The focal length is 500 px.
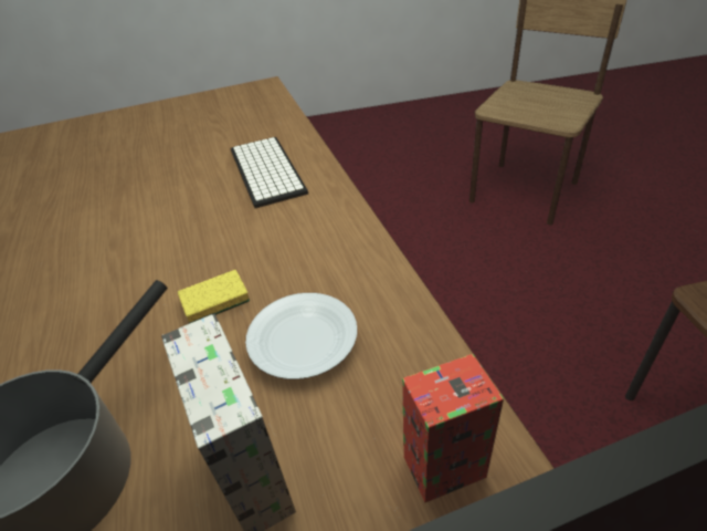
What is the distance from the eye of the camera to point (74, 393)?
0.695 metres

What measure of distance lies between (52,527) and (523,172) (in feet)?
8.226

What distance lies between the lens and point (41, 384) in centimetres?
68.0

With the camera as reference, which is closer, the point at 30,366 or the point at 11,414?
the point at 11,414

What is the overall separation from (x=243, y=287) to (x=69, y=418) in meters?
0.333

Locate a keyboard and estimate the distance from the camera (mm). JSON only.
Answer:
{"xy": [267, 173], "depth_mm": 1212}

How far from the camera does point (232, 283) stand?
906 millimetres

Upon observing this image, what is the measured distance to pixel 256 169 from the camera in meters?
1.228

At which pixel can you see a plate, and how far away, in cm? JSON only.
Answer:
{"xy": [301, 335], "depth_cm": 82.7}

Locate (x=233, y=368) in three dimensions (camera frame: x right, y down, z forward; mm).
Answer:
(-125, 108, 518)

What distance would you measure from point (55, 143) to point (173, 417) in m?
1.127

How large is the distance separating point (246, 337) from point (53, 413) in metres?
0.292

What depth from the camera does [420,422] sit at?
20.55 inches

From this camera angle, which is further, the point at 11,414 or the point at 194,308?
the point at 194,308

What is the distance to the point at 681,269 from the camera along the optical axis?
198.0 cm

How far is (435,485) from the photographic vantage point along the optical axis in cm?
59.0

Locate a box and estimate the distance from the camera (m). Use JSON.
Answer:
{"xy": [450, 426], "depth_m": 0.512}

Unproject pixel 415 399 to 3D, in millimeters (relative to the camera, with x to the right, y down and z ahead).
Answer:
(66, 141, 522)

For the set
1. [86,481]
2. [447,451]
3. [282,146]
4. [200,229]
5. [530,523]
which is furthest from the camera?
[282,146]

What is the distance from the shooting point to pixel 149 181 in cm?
125.7
